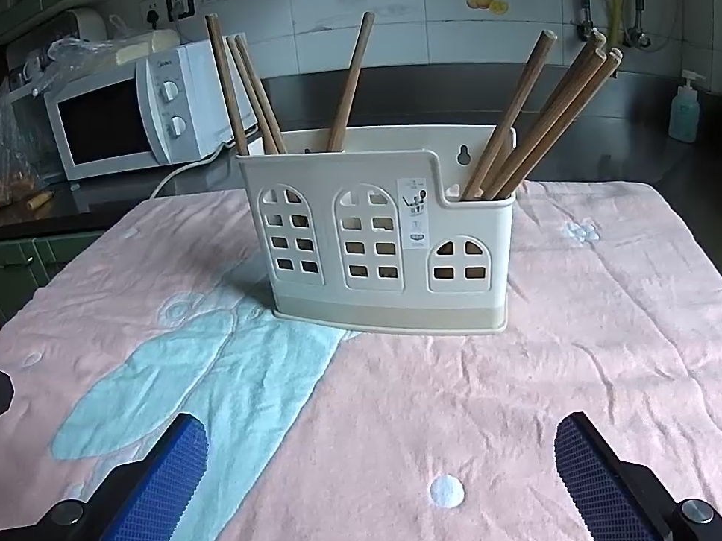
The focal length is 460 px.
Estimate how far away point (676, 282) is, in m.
0.368
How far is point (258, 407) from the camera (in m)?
0.302
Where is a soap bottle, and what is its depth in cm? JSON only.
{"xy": [683, 113], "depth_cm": 78.1}
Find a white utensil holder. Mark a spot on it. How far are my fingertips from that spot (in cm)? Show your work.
Where the fingertips would meet: at (381, 419), depth ~ 12.9 cm
White utensil holder: at (368, 238), depth ~ 31.5 cm
Forward = object depth - fingertip depth = 31.5 - 12.9 = 18.6 cm
Right of the fingertips ~ -0.7 cm
Down from the fingertips ~ -7.4 cm
Total distance = sqrt(forward**2 + right**2 + down**2) = sqrt(18.6**2 + (-0.7)**2 + (-7.4)**2) = 20.0 cm
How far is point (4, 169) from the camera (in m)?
0.897
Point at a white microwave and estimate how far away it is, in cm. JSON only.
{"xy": [157, 109], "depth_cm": 78.8}
